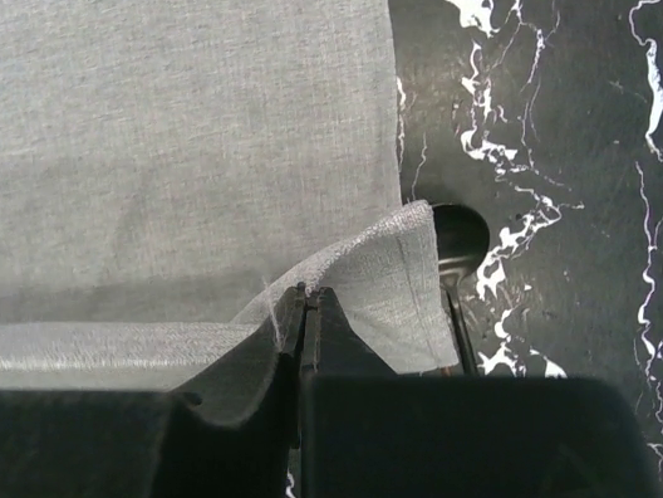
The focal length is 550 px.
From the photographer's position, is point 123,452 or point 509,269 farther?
point 509,269

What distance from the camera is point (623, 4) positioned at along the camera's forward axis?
27.6 cm

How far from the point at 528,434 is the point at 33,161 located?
0.329 meters

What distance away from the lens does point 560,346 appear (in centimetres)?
31.1

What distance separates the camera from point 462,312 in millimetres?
309

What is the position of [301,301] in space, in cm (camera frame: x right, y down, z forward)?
(-0.7, 1.3, 13.2)

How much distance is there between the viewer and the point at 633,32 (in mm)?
278

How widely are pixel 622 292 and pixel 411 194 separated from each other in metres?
0.131

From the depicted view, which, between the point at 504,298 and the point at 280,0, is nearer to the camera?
the point at 280,0

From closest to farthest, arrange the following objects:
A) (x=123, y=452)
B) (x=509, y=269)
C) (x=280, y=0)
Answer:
(x=123, y=452) → (x=280, y=0) → (x=509, y=269)

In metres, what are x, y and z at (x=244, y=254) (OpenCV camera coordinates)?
(-0.049, 0.003, 0.307)

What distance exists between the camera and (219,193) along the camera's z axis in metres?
0.301

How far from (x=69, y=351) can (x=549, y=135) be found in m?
0.291

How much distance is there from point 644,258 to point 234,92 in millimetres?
244

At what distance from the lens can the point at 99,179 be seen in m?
0.302

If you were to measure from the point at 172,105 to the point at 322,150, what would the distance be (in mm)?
85

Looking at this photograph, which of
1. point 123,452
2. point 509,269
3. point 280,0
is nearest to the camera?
point 123,452

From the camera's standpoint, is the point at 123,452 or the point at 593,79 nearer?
the point at 123,452

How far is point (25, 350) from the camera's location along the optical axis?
1.028 feet

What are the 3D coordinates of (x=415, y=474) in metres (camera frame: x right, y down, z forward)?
(0.005, 0.013, 0.031)

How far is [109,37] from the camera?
289 mm

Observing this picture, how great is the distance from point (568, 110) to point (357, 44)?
0.118m

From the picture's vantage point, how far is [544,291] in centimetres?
30.5
